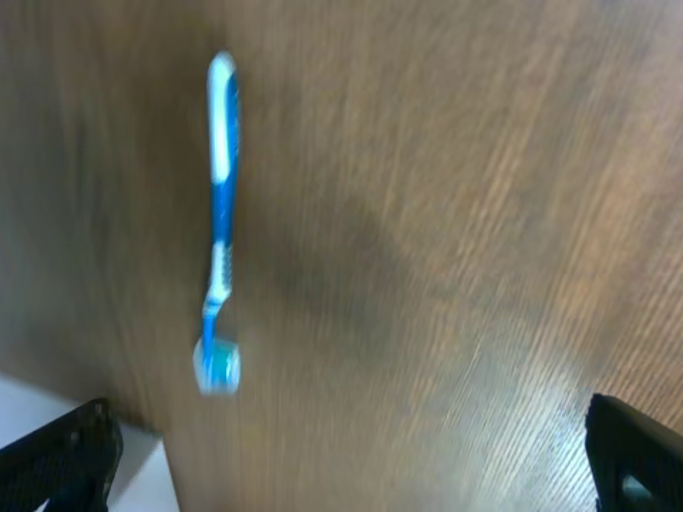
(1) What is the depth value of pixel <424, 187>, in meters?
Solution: 0.177 meters
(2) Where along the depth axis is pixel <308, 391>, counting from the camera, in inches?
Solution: 10.6 inches
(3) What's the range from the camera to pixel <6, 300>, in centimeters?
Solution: 32.4 centimeters
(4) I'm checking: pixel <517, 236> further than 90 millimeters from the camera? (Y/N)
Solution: Y
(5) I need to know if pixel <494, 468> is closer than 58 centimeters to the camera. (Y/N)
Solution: Y
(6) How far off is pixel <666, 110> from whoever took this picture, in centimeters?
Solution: 13.9 centimeters
